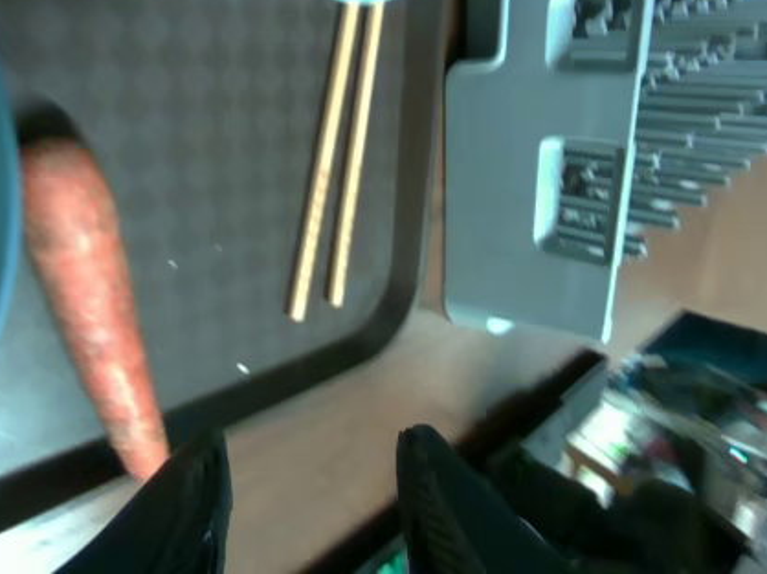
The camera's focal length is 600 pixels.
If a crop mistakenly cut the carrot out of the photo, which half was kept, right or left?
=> right
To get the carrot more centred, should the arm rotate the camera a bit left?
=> yes
